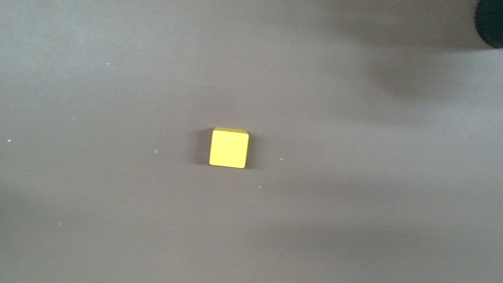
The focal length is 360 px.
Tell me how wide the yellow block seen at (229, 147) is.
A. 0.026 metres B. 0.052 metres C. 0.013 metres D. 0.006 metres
B
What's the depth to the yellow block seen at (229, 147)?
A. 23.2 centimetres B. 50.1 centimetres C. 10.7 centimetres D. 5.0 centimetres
B
